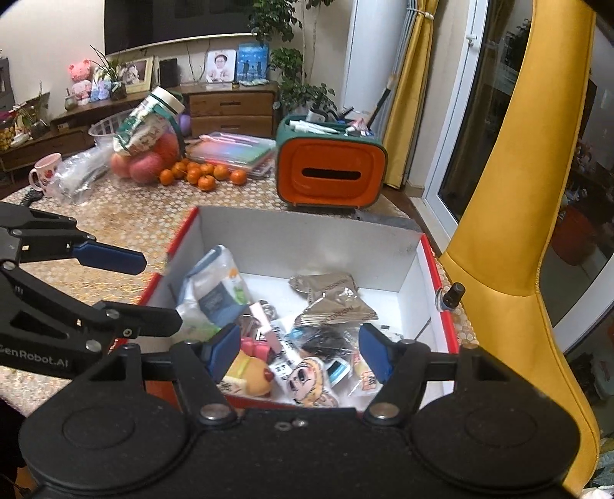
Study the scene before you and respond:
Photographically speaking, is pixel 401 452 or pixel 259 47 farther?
pixel 259 47

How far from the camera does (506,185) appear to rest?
33.7 cm

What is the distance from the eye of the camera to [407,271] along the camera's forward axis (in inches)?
14.09

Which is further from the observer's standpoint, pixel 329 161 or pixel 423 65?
pixel 423 65

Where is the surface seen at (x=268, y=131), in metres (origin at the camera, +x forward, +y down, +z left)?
(1.557, -0.765, 0.190)

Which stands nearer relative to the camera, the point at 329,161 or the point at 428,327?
the point at 428,327

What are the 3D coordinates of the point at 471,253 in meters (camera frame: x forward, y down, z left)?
(0.413, -0.014, -0.281)

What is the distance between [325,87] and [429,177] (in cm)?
83.6

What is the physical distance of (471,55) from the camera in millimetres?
913

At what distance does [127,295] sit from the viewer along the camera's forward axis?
348 millimetres

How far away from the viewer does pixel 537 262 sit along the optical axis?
0.35 meters

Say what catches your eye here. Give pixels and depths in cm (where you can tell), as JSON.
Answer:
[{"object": "small dark bottle", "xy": [453, 293], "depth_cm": 32.8}, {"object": "hot-dog toy", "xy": [250, 374], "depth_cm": 24.5}, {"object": "red-edged white box", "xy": [307, 238], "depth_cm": 34.3}, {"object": "yellow chair", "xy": [510, 250], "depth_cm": 35.3}, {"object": "mug", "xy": [46, 177]}, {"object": "white pouch", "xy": [215, 291], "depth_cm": 28.8}]

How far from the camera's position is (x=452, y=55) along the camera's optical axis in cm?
100.5

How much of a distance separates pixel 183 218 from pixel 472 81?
1.39 meters

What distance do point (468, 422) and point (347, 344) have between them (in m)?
0.25

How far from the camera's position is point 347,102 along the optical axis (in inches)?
58.05

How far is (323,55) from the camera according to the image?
4.673 feet

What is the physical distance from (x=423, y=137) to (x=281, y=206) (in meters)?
1.29
